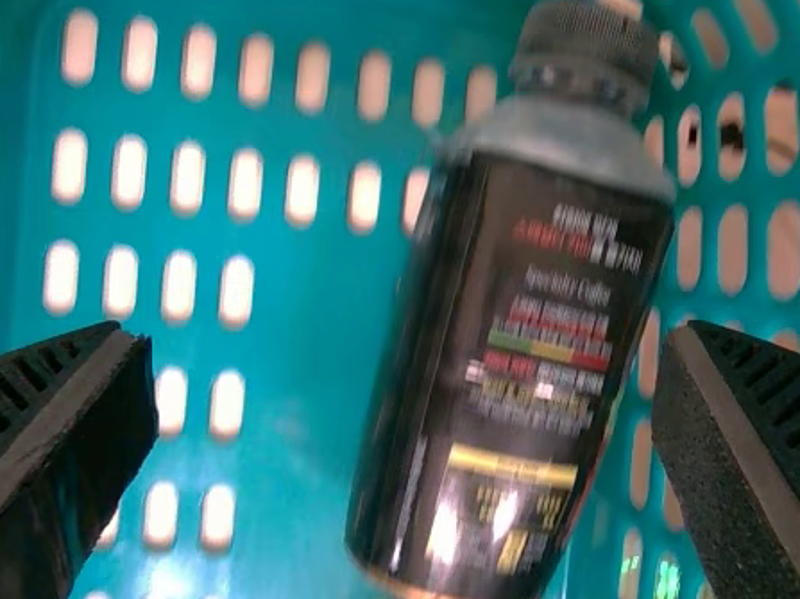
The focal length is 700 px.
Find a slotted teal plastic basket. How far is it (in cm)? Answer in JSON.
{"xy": [172, 84], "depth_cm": 22.2}
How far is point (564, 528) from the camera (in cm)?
18.4
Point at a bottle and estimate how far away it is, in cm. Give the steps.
Location: (543, 233)
Edges: (406, 274), (637, 344)
Size in the image = √((637 − 406)² + (344 − 274)²) = 241 px
Real size ≈ 6.4 cm
Distance = focal length × real size ÷ size in the image = 700 × 6.4 ÷ 241 = 18.6 cm
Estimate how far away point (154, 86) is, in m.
0.221
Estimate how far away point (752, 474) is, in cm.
8.1
